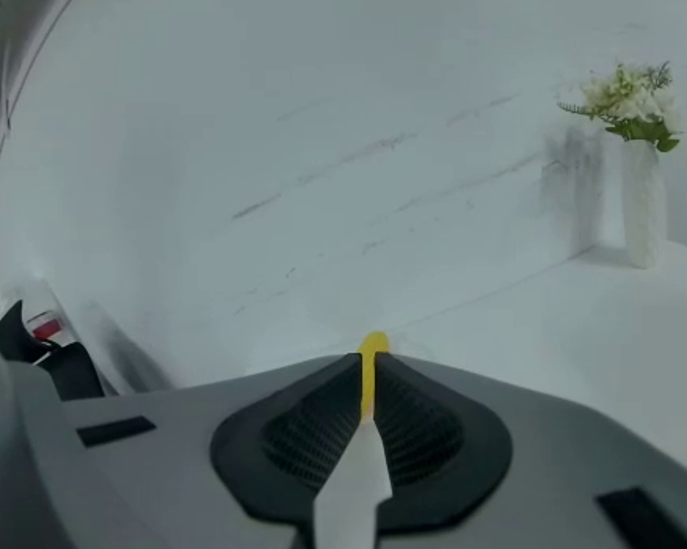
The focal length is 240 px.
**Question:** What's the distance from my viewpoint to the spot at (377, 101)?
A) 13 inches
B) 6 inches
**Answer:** A

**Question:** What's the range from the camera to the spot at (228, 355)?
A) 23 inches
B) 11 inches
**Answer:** A

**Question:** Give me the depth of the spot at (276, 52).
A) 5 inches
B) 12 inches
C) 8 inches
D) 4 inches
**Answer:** B

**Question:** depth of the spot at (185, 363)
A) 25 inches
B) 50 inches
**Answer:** A

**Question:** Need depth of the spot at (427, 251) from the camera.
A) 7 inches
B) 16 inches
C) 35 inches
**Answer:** B

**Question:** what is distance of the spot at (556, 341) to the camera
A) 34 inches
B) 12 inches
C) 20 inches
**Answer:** B

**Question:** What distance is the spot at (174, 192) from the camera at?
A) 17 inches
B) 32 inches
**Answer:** A

